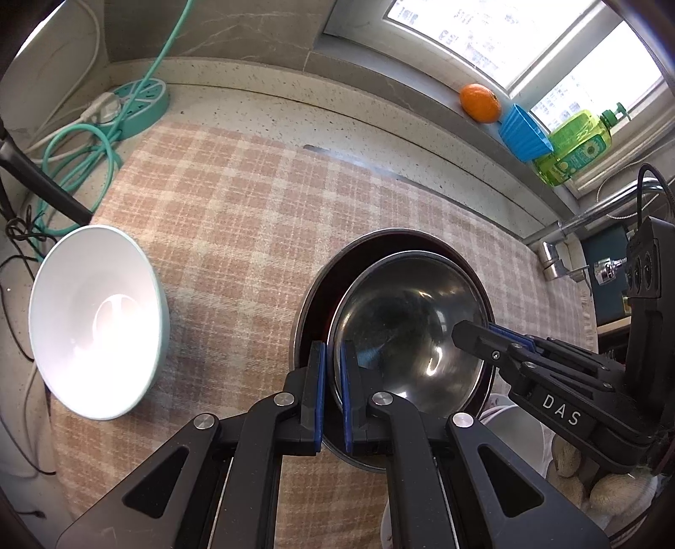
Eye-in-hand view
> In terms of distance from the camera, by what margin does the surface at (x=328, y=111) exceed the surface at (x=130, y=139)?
approximately 11.3 cm
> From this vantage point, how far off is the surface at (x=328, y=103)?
approximately 31.4 cm
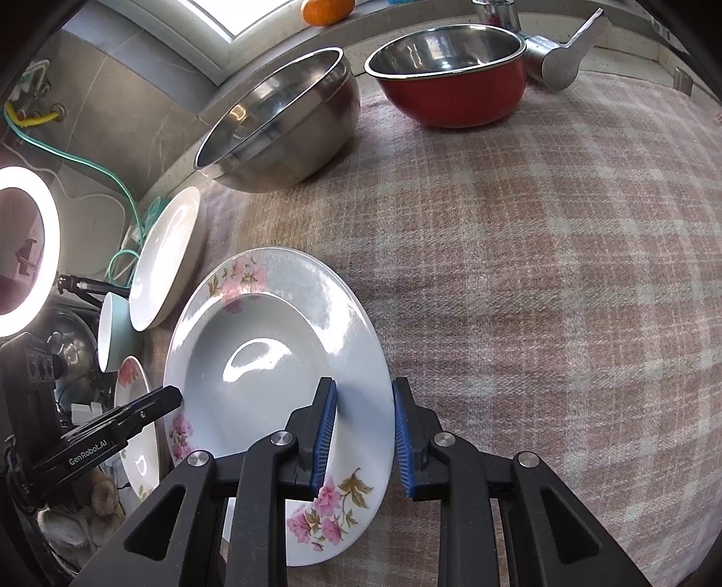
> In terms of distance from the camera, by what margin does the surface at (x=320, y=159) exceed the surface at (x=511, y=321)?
approximately 5.1 cm
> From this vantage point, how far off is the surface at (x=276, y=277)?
approximately 15.8 cm
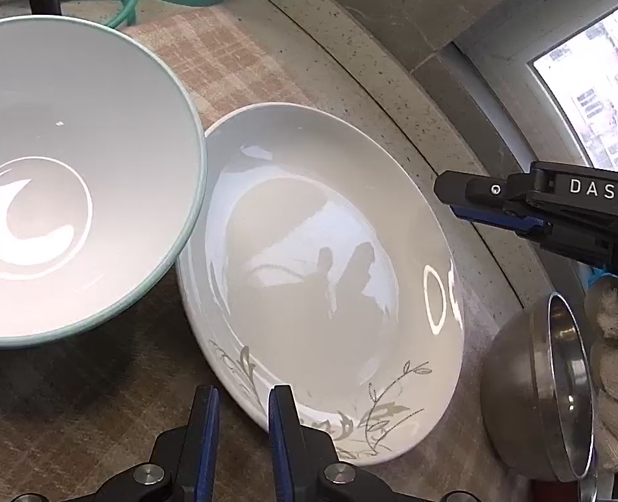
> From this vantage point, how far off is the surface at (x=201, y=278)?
approximately 14.5 cm
